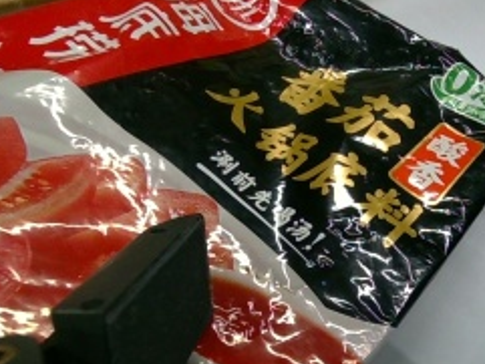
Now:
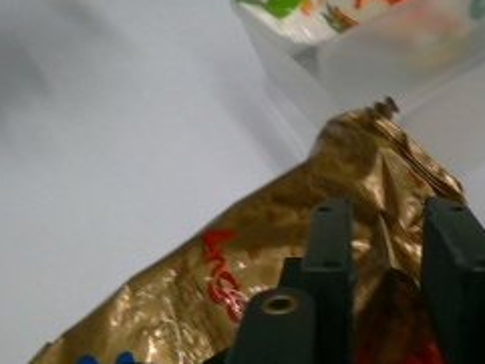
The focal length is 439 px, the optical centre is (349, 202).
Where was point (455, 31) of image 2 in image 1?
out of view
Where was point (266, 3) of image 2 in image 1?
out of view
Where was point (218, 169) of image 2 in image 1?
out of view
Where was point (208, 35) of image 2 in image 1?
out of view
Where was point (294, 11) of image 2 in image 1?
out of view
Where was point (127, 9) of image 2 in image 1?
out of view
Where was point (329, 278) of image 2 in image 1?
on the gripper
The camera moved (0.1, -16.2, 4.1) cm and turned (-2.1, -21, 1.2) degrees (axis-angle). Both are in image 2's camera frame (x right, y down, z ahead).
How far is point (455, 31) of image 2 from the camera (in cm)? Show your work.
Match in image 1: out of view, so can't triangulate
Depth by eye ≈ 21.2 cm
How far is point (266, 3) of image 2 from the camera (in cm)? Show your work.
Match in image 1: out of view, so can't triangulate
Depth by eye ≈ 22.0 cm
